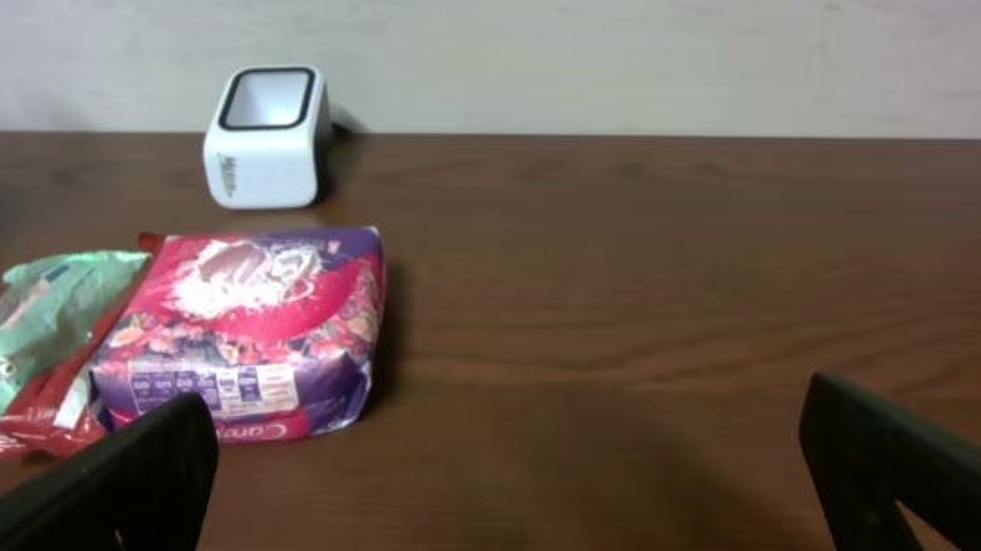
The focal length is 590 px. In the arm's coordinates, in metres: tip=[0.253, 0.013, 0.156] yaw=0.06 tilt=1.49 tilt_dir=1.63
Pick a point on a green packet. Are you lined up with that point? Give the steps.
Green packet: at (38, 323)
Spot straight below the gripper: below the image
Gap right in the image ~ -0.246 m
Gap up in the image ~ 0.176 m
Image right, in the arm's axes = (cos(yaw), sin(yaw)) = (cos(0.06), sin(0.06)) = (0.998, 0.060)
Image up, in the arm's axes = (-sin(yaw), cos(yaw)) = (-0.060, 0.998)
Move = gap right * image right + gap up * image up = -0.246 * (0.998, 0.060) + 0.176 * (-0.060, 0.998) = (-0.256, 0.161) m
Goal = tip + move = (0.253, 0.013) + (-0.256, 0.161) = (-0.003, 0.174) m
Distance to move = sqrt((-0.256)**2 + 0.161**2) = 0.302 m
Lined up (within 0.02 m)? 0.302 >= 0.02, so no
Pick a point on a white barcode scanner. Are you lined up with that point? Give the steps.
White barcode scanner: at (267, 139)
Spot straight below the gripper: below the image
Gap right in the image ~ -0.183 m
Gap up in the image ~ 0.368 m
Image right, in the arm's axes = (cos(yaw), sin(yaw)) = (cos(0.06), sin(0.06)) = (0.998, 0.060)
Image up, in the arm's axes = (-sin(yaw), cos(yaw)) = (-0.060, 0.998)
Move = gap right * image right + gap up * image up = -0.183 * (0.998, 0.060) + 0.368 * (-0.060, 0.998) = (-0.205, 0.356) m
Goal = tip + move = (0.253, 0.013) + (-0.205, 0.356) = (0.048, 0.369) m
Distance to move = sqrt((-0.205)**2 + 0.356**2) = 0.411 m
Lined up (within 0.02 m)? 0.411 >= 0.02, so no
